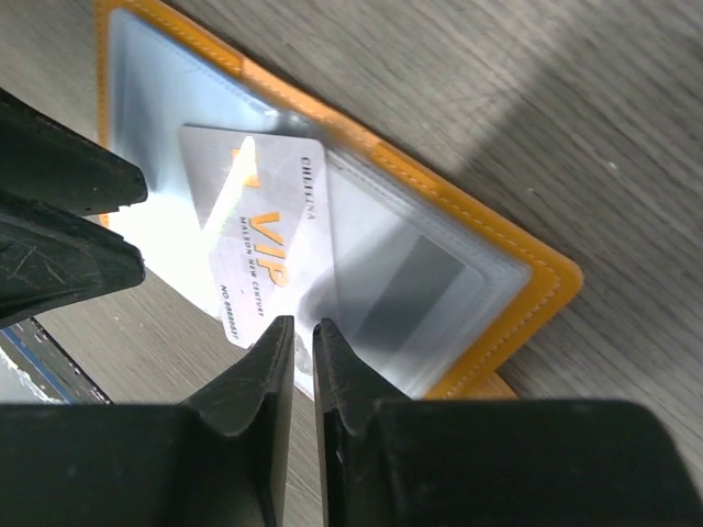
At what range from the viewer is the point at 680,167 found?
9.3cm

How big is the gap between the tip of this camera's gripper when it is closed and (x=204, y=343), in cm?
8.8

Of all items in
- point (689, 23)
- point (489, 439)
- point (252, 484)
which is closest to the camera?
point (489, 439)

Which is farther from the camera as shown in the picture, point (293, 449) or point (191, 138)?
point (293, 449)

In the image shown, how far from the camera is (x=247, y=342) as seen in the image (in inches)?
6.95

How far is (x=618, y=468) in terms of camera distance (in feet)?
0.11

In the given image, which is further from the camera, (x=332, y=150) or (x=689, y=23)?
(x=332, y=150)

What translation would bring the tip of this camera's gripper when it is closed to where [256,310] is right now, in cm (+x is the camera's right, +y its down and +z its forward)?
(-1.7, -0.4, 1.5)

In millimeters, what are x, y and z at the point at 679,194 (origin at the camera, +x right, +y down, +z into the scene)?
(62, -13, 95)

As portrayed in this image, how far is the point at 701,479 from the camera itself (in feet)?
0.40

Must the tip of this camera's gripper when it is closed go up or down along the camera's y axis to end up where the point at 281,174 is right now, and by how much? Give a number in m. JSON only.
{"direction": "up", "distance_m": 0.044}

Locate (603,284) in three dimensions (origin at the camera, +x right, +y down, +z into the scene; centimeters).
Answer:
(5.6, 0.5, 11.1)

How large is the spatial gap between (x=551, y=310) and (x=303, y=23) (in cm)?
9.1

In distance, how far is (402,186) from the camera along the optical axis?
0.385ft

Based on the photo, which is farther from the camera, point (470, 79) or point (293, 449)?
point (293, 449)

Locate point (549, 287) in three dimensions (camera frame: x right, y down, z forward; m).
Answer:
(0.045, 0.005, 0.112)

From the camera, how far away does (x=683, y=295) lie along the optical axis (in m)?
0.10

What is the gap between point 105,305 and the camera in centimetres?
25.3

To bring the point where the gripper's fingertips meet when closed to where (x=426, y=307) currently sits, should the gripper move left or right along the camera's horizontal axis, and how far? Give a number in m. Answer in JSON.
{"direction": "right", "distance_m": 0.035}

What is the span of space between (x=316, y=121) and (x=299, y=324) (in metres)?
0.07

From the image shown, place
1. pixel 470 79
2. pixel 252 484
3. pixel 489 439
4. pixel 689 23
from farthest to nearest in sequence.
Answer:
pixel 470 79
pixel 689 23
pixel 252 484
pixel 489 439

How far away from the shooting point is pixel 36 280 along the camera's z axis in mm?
120

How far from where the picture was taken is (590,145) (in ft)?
0.32

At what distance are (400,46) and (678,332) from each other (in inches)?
3.42

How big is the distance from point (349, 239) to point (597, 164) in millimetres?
59

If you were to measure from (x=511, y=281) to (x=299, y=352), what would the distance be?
0.08 metres

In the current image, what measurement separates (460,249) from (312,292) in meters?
0.05
